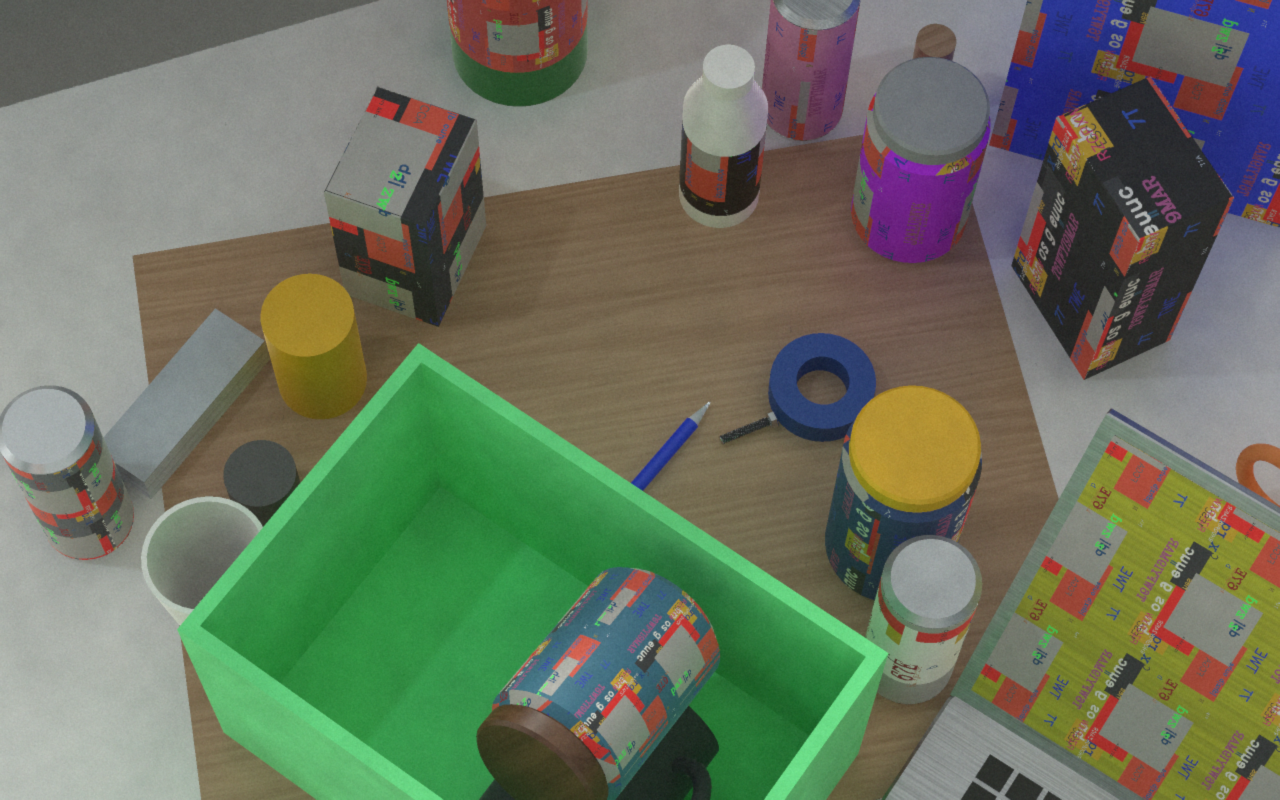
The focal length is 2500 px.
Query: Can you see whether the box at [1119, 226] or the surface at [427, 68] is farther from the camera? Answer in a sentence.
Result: Of the two, the box at [1119, 226] and the surface at [427, 68], the farther is the surface at [427, 68].
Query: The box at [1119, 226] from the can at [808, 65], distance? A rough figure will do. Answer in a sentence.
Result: The actual distance between the box at [1119, 226] and the can at [808, 65] is close to 23 centimetres.
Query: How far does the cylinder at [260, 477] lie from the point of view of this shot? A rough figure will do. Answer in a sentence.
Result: Along the camera's viewing axis, the cylinder at [260, 477] is 144 centimetres out.
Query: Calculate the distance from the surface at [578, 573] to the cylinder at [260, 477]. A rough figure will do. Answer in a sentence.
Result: distance from the surface at [578, 573] to the cylinder at [260, 477] is roughly 19 centimetres
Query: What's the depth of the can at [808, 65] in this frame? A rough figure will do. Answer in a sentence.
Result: The camera sees the can at [808, 65] at a depth of 151 centimetres.
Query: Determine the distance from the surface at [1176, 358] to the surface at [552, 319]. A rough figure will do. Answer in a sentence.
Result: Measured point to point, the surface at [1176, 358] and the surface at [552, 319] are 38 centimetres apart.
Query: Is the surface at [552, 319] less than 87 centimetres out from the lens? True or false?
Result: False
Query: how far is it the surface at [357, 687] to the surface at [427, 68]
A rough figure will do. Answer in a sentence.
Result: Between the surface at [357, 687] and the surface at [427, 68], the distance is 42 centimetres.
